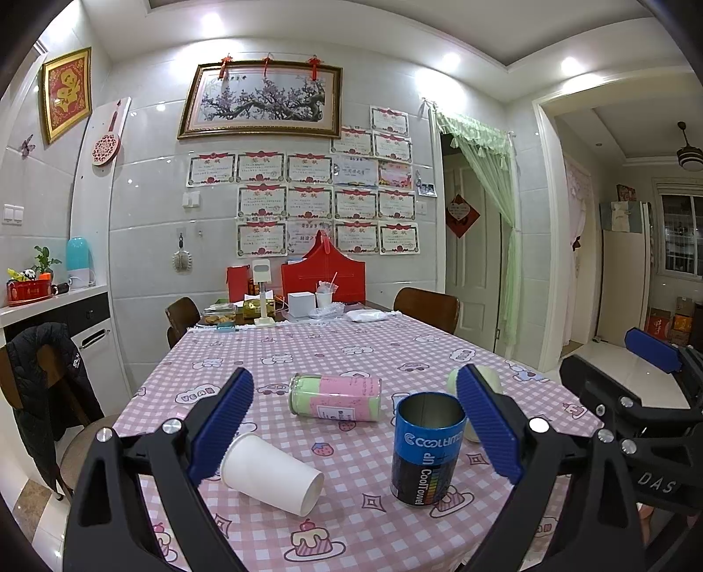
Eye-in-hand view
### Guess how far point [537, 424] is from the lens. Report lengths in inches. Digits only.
2.5

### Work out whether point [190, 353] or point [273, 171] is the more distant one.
point [273, 171]

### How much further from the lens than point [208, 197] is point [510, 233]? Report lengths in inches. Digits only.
30.0

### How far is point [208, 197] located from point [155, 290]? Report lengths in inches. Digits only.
22.9

